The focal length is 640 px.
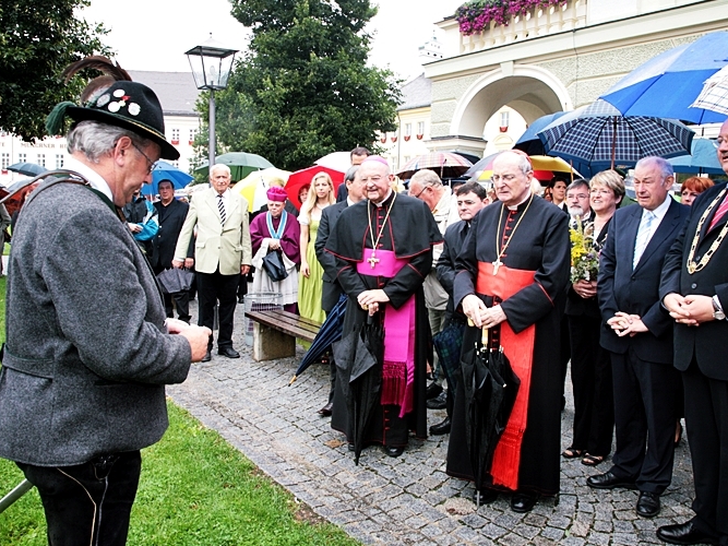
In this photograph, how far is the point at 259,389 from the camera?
6.19 metres

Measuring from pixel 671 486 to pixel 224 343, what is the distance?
5.03 m

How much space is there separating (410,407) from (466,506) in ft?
3.46

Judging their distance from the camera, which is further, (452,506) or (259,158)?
(259,158)

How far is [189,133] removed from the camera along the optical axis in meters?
66.9

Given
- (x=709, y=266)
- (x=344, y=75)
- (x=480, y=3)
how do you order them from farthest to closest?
(x=344, y=75) → (x=480, y=3) → (x=709, y=266)

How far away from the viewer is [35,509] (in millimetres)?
3689

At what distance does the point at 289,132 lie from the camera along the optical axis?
25440 millimetres

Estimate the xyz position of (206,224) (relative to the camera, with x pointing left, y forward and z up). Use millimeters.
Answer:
(1754, 7259, 543)

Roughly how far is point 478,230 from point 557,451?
57.7 inches

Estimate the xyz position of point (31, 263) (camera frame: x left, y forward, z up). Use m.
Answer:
(0.96, 1.90, 0.03)

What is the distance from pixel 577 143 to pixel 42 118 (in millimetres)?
11171

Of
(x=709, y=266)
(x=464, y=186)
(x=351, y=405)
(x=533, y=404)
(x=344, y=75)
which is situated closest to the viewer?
(x=709, y=266)

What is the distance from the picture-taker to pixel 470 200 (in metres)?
5.47

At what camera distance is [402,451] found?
15.5 feet

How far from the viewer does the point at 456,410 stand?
404cm

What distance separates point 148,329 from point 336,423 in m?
3.12

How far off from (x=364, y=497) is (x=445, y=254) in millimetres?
2213

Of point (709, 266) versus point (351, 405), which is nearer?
point (709, 266)

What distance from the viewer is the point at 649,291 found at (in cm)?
382

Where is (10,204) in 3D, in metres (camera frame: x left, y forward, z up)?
(5.25, 9.79, 1.02)

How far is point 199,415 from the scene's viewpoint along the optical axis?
17.8ft
